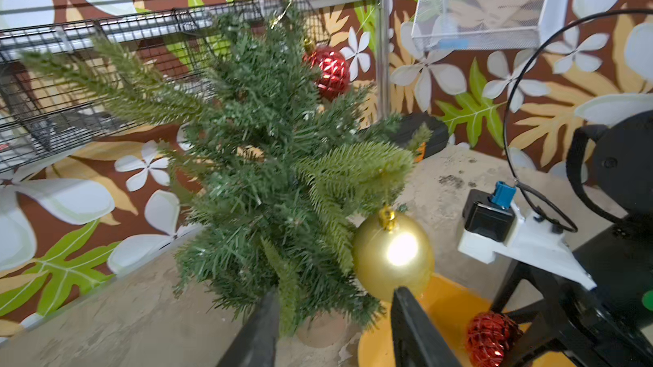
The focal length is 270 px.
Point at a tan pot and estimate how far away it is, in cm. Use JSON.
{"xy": [312, 338], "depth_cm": 36.7}
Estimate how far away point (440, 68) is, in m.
0.793
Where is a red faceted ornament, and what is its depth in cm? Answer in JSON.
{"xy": [493, 333], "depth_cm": 24.8}
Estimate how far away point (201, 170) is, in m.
0.287
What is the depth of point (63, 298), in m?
0.493
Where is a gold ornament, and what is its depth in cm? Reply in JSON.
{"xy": [393, 257], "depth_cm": 17.2}
